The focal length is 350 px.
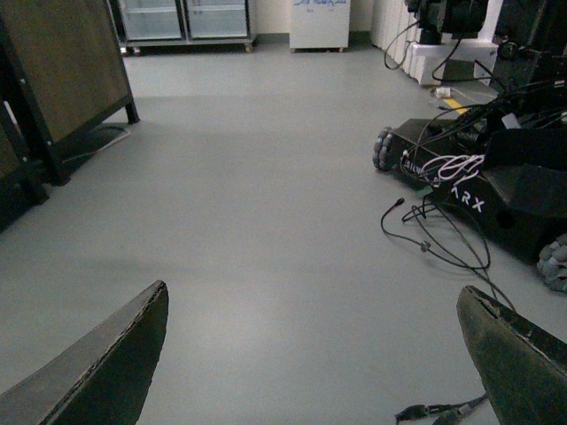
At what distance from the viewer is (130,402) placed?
0.080 meters

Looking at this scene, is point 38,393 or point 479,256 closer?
point 38,393

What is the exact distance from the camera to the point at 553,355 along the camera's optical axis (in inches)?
2.78

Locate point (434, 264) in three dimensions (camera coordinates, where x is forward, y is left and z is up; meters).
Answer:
(0.835, -0.357, -0.113)

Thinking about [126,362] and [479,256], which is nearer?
[126,362]

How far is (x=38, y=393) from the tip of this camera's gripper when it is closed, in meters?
0.065

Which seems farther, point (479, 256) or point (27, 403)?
point (479, 256)

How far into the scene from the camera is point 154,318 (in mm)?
89

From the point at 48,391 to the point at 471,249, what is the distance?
0.941 metres

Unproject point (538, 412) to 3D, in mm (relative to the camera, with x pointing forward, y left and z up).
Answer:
(73, -53, -41)

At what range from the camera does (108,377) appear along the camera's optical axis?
71 millimetres

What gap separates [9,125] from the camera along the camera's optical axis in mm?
1062

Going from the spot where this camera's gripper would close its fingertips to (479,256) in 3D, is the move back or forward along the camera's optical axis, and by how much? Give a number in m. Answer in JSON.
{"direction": "forward", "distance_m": 0.732}

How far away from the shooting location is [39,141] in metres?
1.190

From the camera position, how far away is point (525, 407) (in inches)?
3.00

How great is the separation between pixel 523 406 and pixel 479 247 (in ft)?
2.933

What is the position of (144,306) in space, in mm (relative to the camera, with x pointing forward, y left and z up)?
(85, 34, -22)

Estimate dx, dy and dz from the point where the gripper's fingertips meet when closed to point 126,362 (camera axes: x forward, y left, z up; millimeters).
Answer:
(-23, 43, -10)

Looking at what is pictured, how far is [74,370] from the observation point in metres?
0.066

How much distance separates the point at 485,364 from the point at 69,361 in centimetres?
9.5

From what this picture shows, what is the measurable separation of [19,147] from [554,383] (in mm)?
1381

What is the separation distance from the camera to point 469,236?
900 millimetres

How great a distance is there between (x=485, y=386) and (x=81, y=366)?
0.307ft
